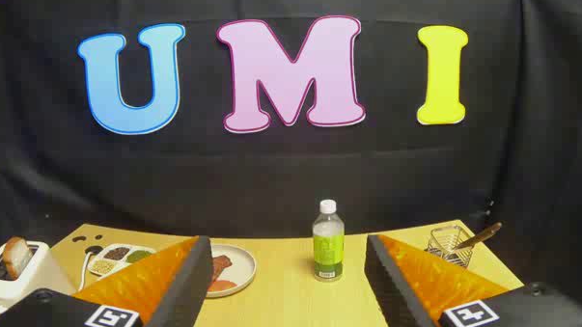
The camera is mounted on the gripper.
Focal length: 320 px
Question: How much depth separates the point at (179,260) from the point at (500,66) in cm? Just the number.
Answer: 61.9

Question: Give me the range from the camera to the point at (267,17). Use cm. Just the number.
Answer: 69.8

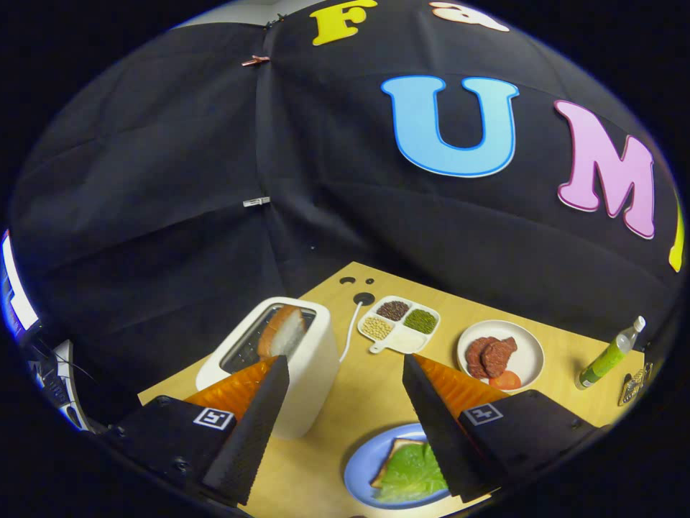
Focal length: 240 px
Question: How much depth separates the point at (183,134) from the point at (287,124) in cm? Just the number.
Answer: 16.7

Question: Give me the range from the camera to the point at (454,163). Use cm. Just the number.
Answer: 45.5

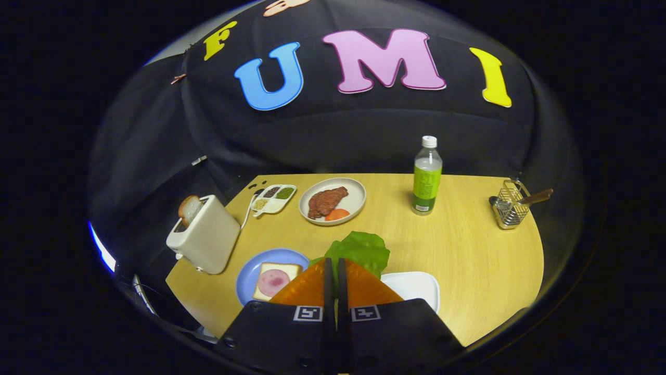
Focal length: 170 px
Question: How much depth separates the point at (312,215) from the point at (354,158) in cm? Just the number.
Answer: 16.9

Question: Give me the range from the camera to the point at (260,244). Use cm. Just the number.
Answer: 42.2

